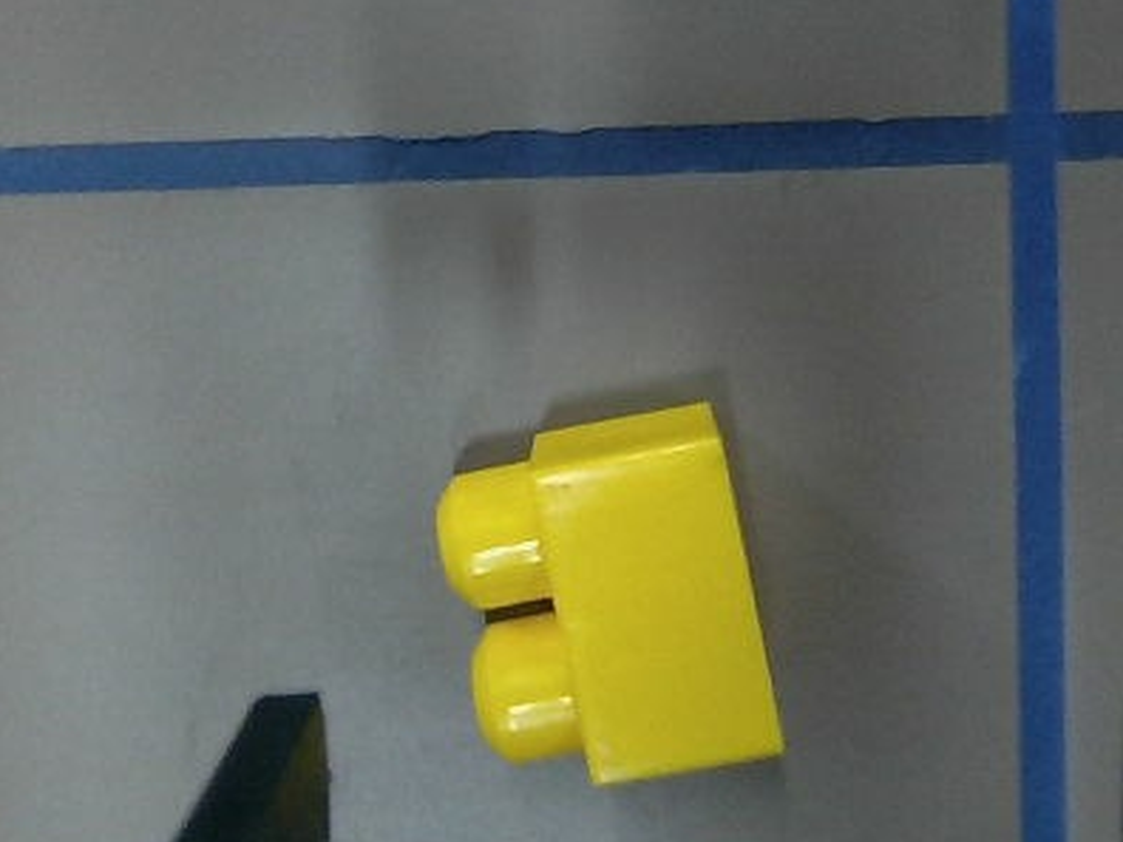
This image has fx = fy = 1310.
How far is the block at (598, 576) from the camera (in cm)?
24.7
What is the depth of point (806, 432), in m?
0.27
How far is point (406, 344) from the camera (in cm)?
27.2
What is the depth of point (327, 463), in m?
0.27
